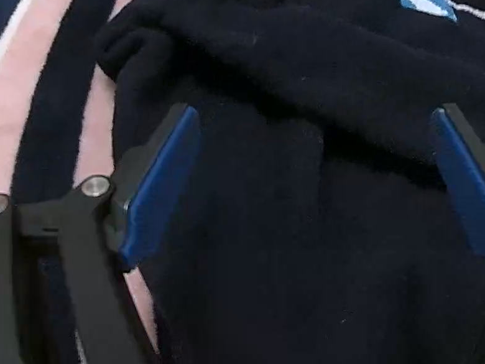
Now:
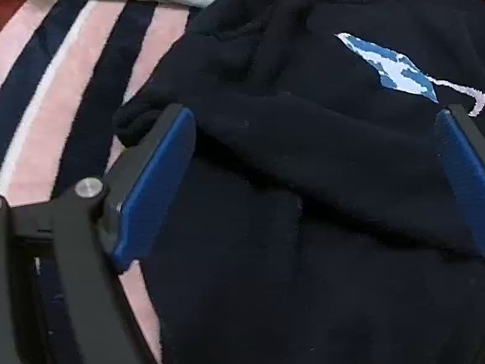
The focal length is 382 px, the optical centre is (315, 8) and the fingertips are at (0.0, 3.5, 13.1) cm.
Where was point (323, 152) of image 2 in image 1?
[346, 72]
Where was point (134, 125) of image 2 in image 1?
[118, 47]
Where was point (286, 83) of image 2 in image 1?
out of view
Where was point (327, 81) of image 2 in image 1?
out of view
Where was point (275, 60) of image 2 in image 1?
out of view
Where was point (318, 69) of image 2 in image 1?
out of view
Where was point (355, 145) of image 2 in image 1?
[383, 64]
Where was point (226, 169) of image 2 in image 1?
[232, 94]
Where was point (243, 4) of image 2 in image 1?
out of view
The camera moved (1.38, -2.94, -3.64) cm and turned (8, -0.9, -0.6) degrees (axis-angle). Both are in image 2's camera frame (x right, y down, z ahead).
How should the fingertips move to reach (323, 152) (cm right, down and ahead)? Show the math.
Match in image 1: (346, 72)
Lens distortion: small
With the camera's turn undone = (346, 72) rotated by (-8, 0.9, 0.6) degrees = (352, 129)
Parallax in x = 352 - 323 = 29 px
Pixels from centre = 352 - 315 = 37 px
Depth = (focal length · move right - pixels from centre · move ahead) / parallax = (382 · 1.38 - 37 · (-3.64)) / 29 = (527.16 - (-134.68)) / 29 = 661.84 / 29 = 22.8 cm
Right of the camera ≈ 0.5 cm
Down from the camera ≈ 9.0 cm
Offset = (right, down, depth) - fingertips = (0.5, 9.0, 22.8) - (0.0, 3.5, 13.1) = (0.5, 5.5, 9.7) cm
Between the fingers? no
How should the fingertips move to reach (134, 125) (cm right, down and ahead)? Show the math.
Match in image 1: (118, 47)
Lens distortion: too large to triangulate
Depth ≈ 21.3 cm
Right of the camera ≈ -11.4 cm
Down from the camera ≈ 7.3 cm
Offset = (right, down, depth) - fingertips = (-11.4, 7.3, 21.3) - (0.0, 3.5, 13.1) = (-11.4, 3.8, 8.2) cm
Between the fingers? no
